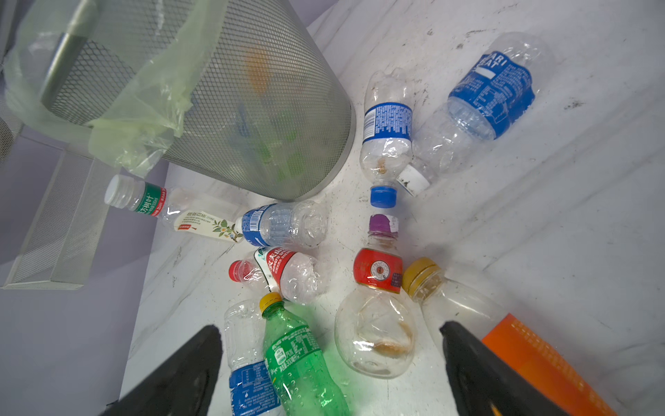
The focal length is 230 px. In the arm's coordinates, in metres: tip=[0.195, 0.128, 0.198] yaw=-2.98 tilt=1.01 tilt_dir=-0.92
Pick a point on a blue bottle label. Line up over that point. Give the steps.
Blue bottle label: at (495, 87)
Spot straight below the gripper: (427, 315)
Offset right in the image: about 0.091 m
Offset up in the image: about 0.175 m
Image right, in the arm's axes = (cos(yaw), sin(yaw)) = (cos(-2.98), sin(-2.98)) = (-0.987, -0.161)
Image up, in the arm's axes = (-sin(yaw), cos(yaw)) = (0.161, -0.987)
Move = offset right * image right + offset up * image up = 0.091 * (-0.987, -0.161) + 0.175 * (0.161, -0.987) = (-0.062, -0.187) m
Target = tip + move = (0.195, 0.128) + (-0.062, -0.187) = (0.133, -0.059) m
Length of the move = sqrt((-0.062)^2 + (-0.187)^2) = 0.197 m
Lined up before moving (within 0.02 m)? 0.197 >= 0.02, so no
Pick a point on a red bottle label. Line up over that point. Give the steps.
Red bottle label: at (377, 267)
Spot straight below the gripper: (427, 315)
Offset right in the image: about -0.035 m
Offset up in the image: about 0.039 m
Image right, in the arm's axes = (cos(yaw), sin(yaw)) = (cos(-2.98), sin(-2.98)) = (-0.987, -0.161)
Image up, in the arm's axes = (-sin(yaw), cos(yaw)) = (0.161, -0.987)
Move = offset right * image right + offset up * image up = -0.035 * (-0.987, -0.161) + 0.039 * (0.161, -0.987) = (0.041, -0.033) m
Target = tip + move = (0.195, 0.128) + (0.041, -0.033) = (0.236, 0.095) m
Length of the move = sqrt(0.041^2 + (-0.033)^2) = 0.053 m
Lined up before moving (within 0.02 m)? 0.053 >= 0.02, so no
